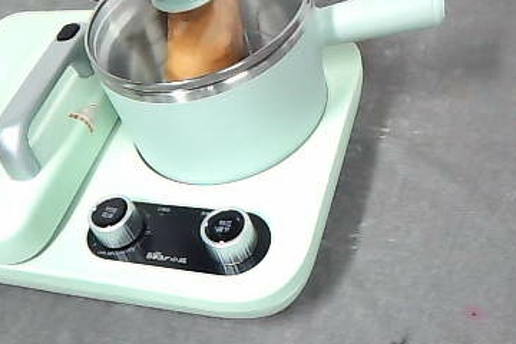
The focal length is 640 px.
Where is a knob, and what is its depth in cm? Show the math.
Location: (228, 231)
Endpoints: (228, 209), (228, 264)
Apparent size = 264 - 209 = 55 px
Actual size ~ 3.5 cm
Distance = focal length * actual size / apparent size = 640 * 3.5 / 55 = 40.7 cm
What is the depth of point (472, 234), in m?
0.441
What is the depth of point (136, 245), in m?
0.437
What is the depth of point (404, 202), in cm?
47.2
